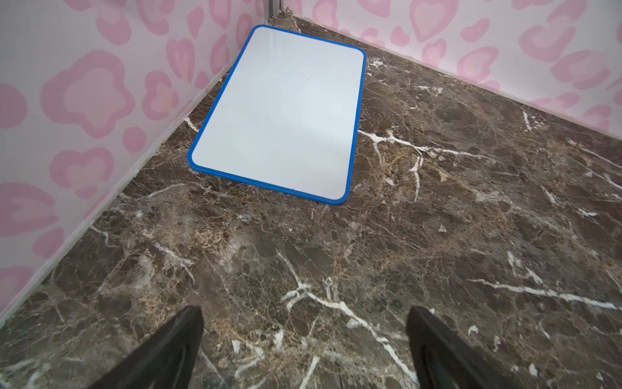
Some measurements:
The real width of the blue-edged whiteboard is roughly 8.4 in.
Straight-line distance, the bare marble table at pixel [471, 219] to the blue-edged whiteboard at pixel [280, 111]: 11.5 in.
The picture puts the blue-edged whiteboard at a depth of 12.7 in.
